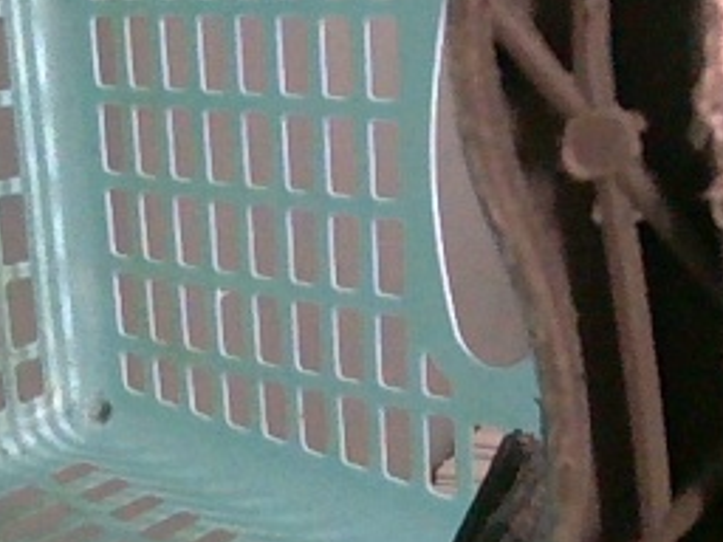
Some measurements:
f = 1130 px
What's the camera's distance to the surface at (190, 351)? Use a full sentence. The surface at (190, 351) lies at roughly 15 inches from the camera.
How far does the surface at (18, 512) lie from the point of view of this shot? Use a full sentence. The surface at (18, 512) has a depth from the camera of 14 inches.
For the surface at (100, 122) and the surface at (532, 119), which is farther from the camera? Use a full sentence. When the surface at (100, 122) and the surface at (532, 119) are compared by camera distance, the farther is the surface at (100, 122).
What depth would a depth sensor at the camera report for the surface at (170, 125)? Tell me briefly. The surface at (170, 125) is at a depth of 14 inches.
